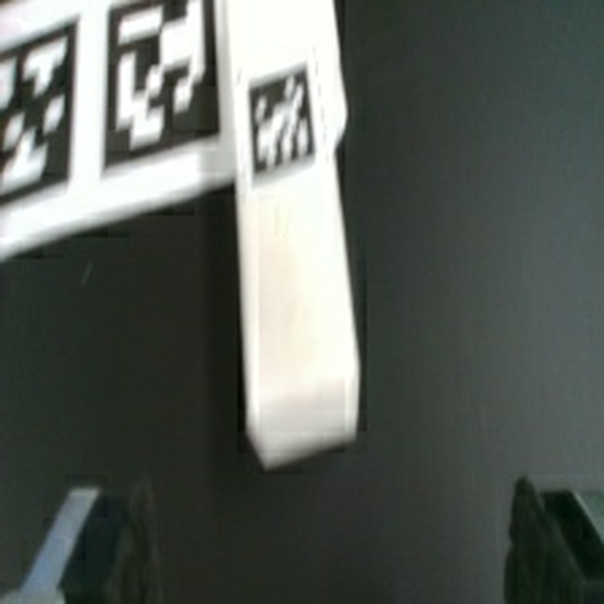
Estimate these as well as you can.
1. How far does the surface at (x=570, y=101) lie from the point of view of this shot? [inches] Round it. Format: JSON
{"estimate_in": 6}
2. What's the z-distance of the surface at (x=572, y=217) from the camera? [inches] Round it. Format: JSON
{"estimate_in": 6}
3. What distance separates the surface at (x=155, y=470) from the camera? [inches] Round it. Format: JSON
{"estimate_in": 6}
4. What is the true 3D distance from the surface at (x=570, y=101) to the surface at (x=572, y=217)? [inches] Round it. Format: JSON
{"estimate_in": 1}
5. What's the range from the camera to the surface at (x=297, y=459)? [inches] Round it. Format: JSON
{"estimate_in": 6}
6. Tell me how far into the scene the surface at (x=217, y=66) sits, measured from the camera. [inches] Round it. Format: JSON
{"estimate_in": 7}
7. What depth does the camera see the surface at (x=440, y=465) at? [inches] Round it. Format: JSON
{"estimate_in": 5}
